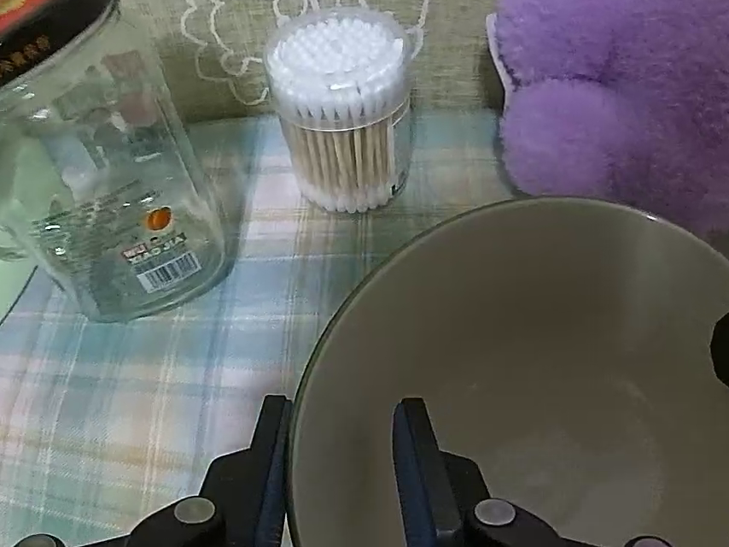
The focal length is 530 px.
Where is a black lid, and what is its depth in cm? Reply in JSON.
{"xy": [37, 7], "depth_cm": 11.0}
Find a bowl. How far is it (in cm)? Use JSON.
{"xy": [550, 332], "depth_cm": 13.6}
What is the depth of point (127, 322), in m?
0.217
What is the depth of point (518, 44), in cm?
19.1
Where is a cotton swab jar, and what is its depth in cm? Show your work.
Location: (336, 65)
Opposite edges: (276, 109), (407, 109)
Span in the image = 407 - 276 = 131 px
Actual span ≈ 5.0 cm
Distance = focal length · actual span / span in the image = 530 · 5.0 / 131 = 20.2 cm
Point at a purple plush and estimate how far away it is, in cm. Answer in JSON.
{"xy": [668, 85], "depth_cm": 16.7}
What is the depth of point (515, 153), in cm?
20.3
